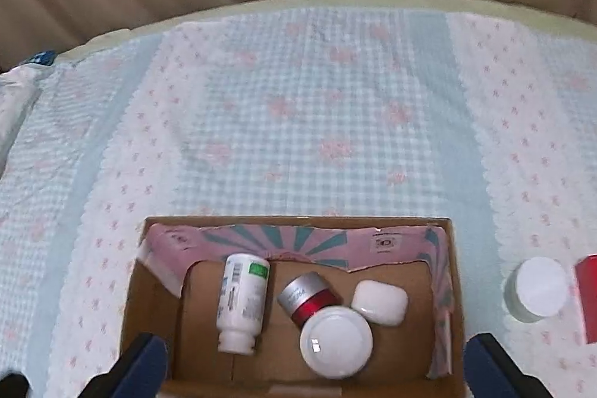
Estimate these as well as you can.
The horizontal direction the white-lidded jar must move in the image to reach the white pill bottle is left.
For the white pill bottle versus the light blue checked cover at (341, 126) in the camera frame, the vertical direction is down.
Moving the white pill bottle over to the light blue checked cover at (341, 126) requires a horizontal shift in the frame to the right.
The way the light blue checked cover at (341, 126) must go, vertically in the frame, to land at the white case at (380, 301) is down.
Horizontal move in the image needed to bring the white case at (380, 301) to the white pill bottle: left.
